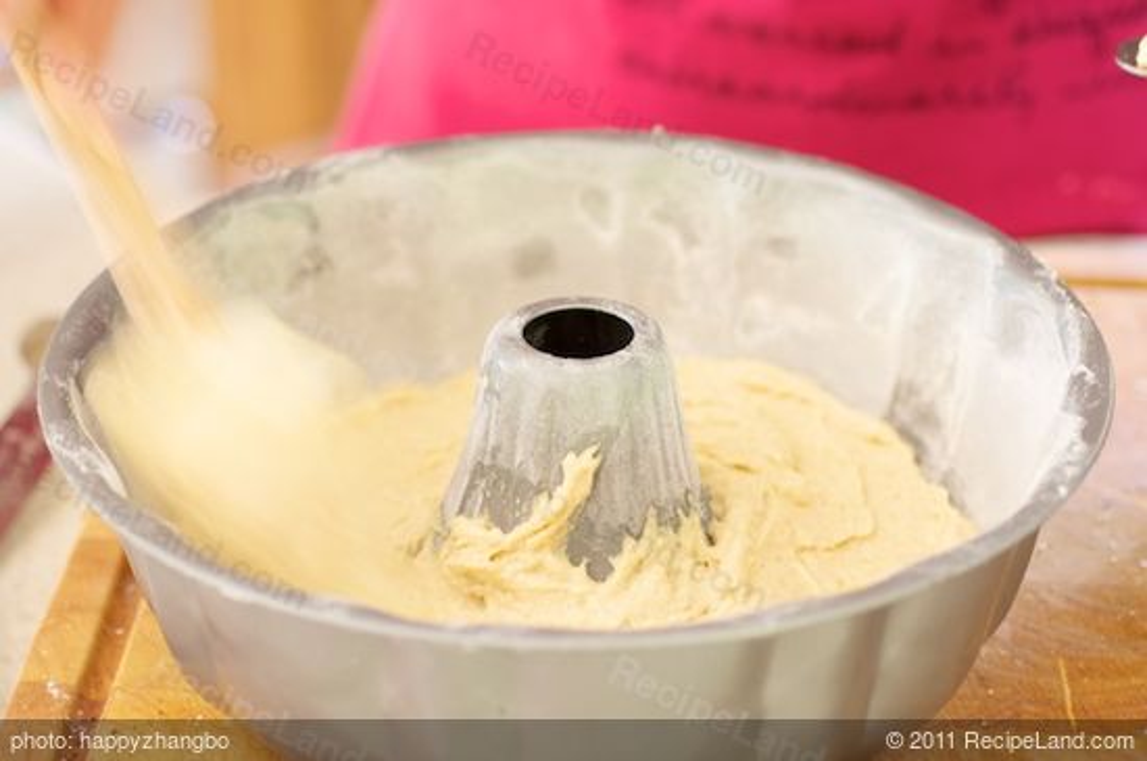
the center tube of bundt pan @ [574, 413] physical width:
5 centimetres
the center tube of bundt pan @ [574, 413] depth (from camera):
47 centimetres
